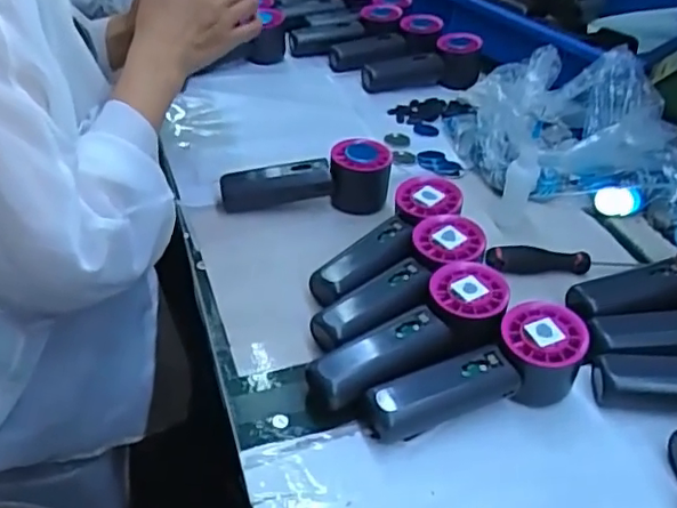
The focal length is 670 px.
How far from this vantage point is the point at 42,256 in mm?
463

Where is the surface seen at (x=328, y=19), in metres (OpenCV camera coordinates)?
(-0.014, -0.329, 0.948)

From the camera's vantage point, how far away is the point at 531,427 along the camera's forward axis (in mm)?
457

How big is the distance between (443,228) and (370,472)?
0.664 ft

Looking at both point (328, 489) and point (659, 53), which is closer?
point (328, 489)

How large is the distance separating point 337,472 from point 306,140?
39.7 centimetres

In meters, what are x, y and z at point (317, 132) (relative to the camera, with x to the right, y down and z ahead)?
(-0.022, -0.131, 0.726)

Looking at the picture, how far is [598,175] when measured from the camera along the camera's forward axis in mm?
680

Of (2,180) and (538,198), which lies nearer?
(2,180)

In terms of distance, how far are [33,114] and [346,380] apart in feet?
0.897

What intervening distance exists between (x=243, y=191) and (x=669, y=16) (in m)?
0.787

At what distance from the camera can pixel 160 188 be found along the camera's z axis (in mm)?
550

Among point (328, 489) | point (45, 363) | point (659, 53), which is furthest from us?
point (659, 53)

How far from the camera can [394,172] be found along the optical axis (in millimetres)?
705

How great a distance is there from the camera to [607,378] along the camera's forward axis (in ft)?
1.519

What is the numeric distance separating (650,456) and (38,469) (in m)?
0.612

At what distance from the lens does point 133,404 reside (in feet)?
2.235

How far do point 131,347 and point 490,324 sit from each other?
0.366 metres

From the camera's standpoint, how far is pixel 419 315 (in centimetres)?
47.4

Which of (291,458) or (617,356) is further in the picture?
(617,356)

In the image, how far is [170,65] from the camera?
591mm

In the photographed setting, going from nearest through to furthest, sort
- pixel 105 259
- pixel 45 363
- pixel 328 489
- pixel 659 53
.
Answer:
pixel 328 489, pixel 105 259, pixel 45 363, pixel 659 53

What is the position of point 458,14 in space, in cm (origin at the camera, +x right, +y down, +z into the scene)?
(16.4, -32.8, 91.9)
